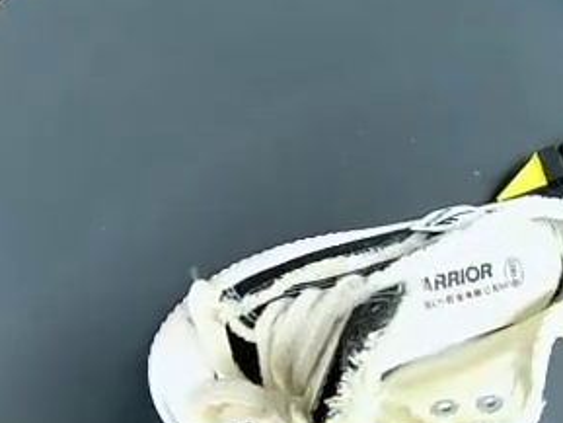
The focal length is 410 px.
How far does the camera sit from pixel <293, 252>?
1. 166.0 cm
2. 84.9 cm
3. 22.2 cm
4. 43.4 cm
3
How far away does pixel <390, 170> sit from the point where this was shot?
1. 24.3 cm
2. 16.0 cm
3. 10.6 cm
1
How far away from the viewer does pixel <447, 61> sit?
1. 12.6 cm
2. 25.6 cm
2
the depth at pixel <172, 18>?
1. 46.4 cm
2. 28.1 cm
2
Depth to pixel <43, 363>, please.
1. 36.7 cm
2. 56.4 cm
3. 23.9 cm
3
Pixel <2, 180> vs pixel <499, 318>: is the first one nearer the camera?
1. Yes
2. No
2
